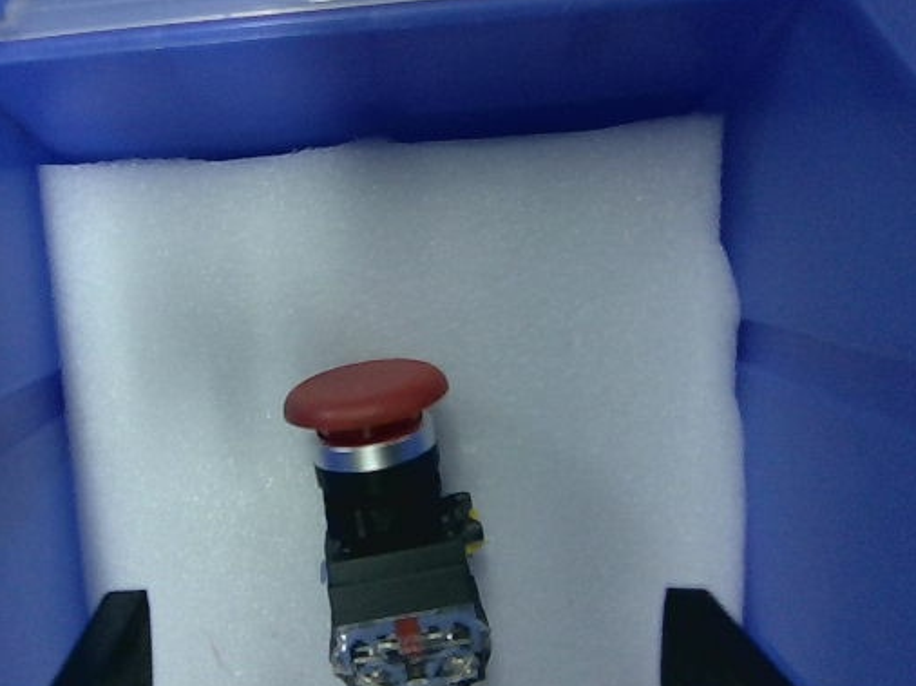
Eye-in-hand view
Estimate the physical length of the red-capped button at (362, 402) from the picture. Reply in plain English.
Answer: 1.5 in or so.
